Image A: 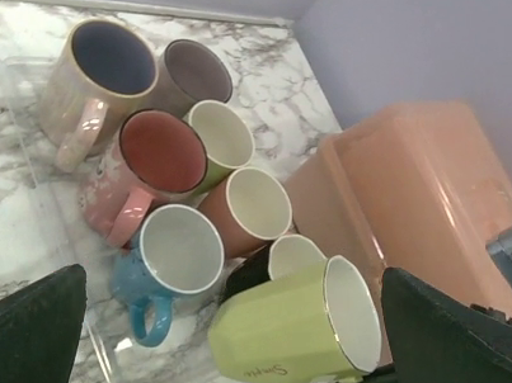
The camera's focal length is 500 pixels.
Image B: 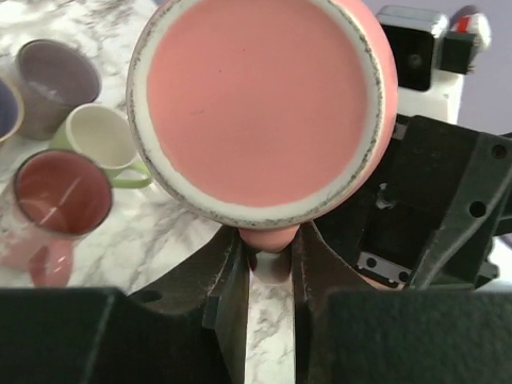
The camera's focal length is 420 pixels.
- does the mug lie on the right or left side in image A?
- left
